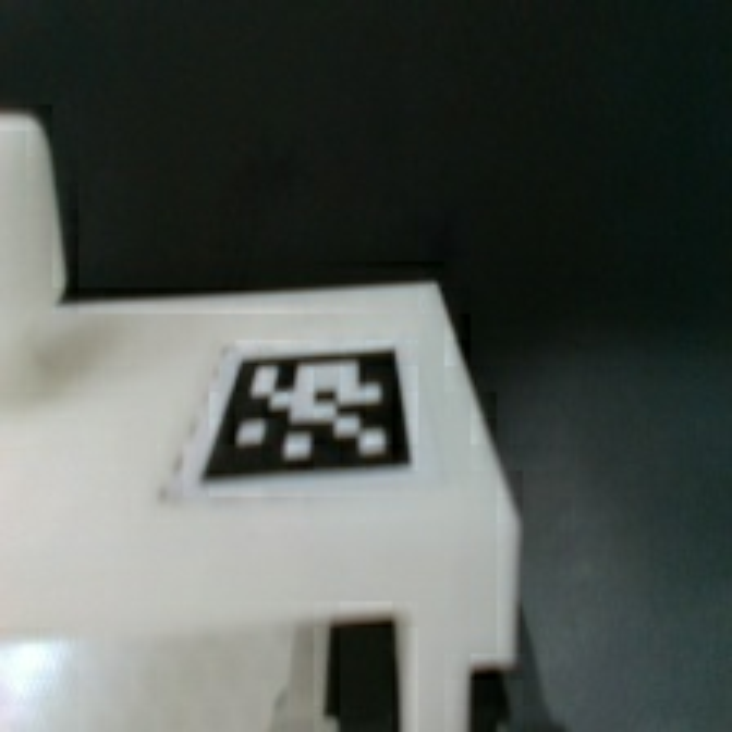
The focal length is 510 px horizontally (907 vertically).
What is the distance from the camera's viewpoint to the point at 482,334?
9.1 cm

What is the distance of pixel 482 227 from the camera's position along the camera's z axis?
88mm

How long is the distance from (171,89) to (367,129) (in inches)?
1.26

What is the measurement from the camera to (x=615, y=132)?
85 mm

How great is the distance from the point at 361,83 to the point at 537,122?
0.096 ft

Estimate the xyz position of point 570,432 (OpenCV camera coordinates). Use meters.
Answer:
(0.036, 0.007, 0.094)

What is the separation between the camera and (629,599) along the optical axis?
0.100m

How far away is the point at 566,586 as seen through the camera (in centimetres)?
9.9

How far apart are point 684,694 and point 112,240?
0.119m

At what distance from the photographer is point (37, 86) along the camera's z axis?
8.4 cm

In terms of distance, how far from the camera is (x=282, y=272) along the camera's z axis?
0.292 ft

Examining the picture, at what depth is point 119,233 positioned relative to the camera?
8.8 cm

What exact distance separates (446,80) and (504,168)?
0.013m

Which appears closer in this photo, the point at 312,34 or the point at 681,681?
the point at 312,34

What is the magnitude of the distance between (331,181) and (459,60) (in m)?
0.023

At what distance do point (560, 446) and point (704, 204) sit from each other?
0.033m

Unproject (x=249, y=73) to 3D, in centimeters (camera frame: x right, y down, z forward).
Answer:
(-2.0, -2.6, 8.3)

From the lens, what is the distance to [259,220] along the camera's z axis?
87 millimetres

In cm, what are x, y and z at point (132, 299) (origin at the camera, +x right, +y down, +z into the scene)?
(-4.1, -0.6, 9.0)
